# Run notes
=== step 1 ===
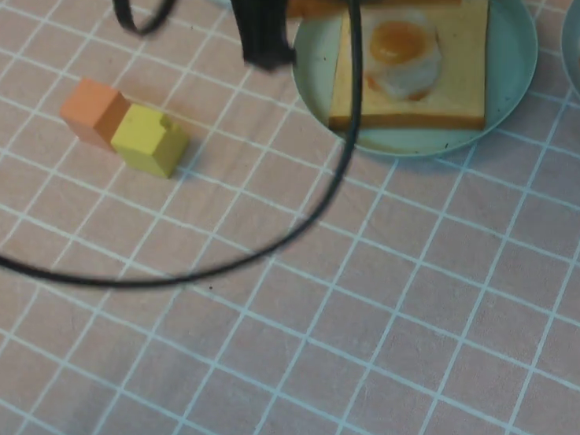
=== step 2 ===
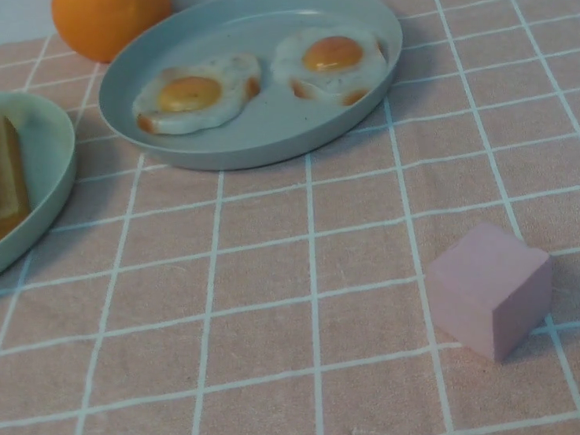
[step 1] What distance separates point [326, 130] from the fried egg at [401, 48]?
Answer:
0.084 m
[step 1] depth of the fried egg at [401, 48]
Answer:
0.531 m
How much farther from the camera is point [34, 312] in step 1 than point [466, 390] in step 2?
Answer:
0.271 m
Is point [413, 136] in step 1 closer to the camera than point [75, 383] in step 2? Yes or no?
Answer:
no
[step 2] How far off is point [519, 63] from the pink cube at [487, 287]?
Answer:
0.213 m
